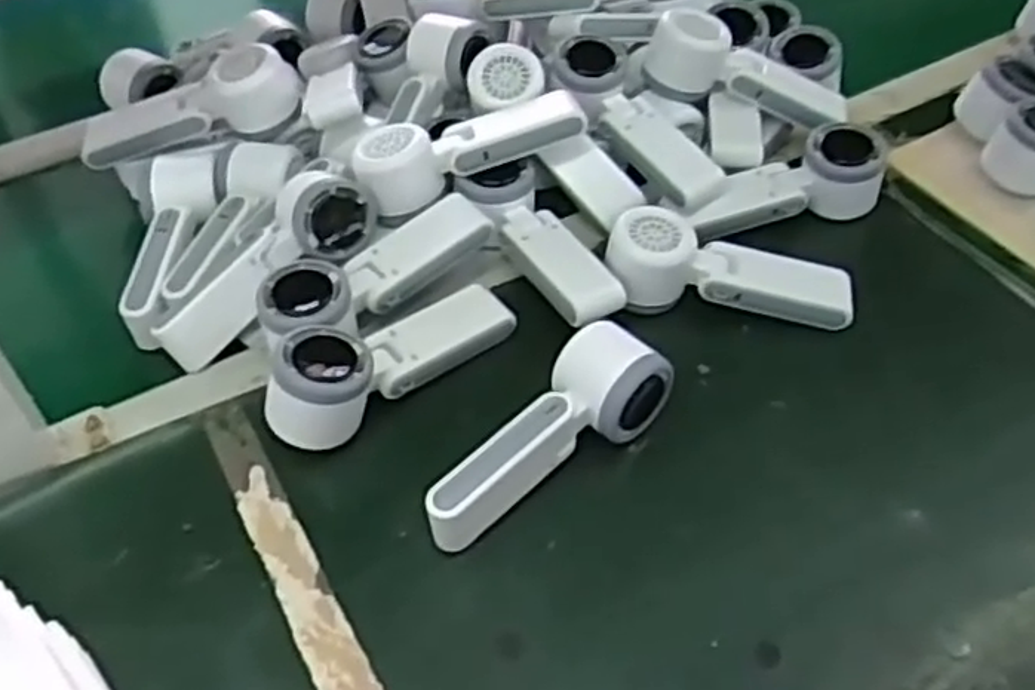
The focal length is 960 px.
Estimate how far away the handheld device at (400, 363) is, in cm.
59.9
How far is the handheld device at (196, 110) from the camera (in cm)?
74.4
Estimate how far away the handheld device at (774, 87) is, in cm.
75.1
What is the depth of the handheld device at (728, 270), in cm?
64.7
